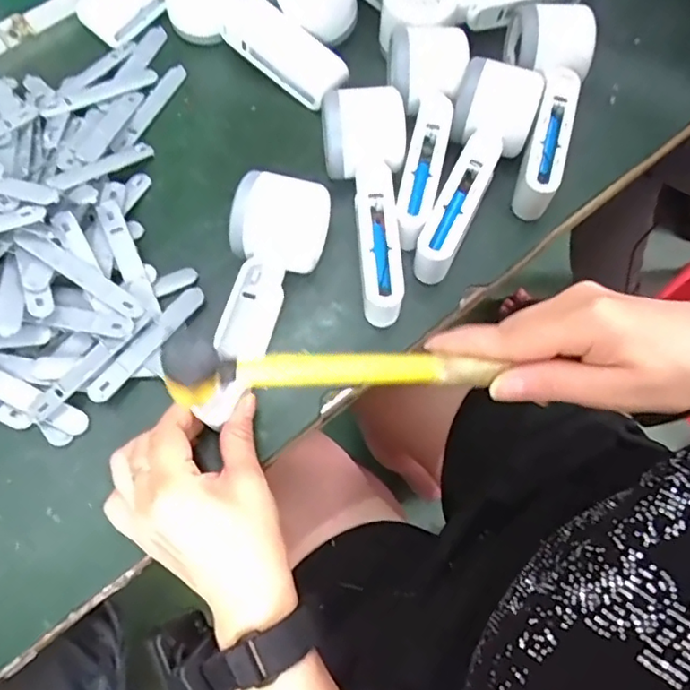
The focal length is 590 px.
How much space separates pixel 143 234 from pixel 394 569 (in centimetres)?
34.4

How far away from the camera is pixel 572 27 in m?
0.42

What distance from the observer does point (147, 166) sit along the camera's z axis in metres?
0.45

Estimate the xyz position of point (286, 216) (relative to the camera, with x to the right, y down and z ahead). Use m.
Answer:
(-0.038, -0.083, 0.381)

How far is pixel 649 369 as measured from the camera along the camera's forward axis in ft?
0.86

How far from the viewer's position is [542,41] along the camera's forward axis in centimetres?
42.0

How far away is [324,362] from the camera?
0.28 meters

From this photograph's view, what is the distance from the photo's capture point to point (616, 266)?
3.166 ft

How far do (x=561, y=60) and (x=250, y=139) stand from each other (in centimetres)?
23.5

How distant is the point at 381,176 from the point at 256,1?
204mm

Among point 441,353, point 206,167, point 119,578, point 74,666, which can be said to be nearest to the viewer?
point 441,353

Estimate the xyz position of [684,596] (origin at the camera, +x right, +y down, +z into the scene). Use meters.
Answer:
(0.123, 0.091, 0.213)

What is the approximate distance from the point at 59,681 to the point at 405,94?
536 mm

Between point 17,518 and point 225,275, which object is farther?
point 225,275

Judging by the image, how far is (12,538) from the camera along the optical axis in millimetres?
346

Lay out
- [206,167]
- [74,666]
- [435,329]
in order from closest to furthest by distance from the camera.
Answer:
[435,329] → [206,167] → [74,666]

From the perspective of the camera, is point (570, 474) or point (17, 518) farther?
point (570, 474)

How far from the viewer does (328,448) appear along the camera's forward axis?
1.803 feet

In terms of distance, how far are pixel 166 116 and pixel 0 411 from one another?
25.6 cm

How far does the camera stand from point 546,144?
1.317 feet

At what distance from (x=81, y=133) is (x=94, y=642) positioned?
434mm

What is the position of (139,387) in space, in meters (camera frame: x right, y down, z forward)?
(-0.131, 0.027, 0.374)

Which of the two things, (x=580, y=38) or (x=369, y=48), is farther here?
(x=369, y=48)
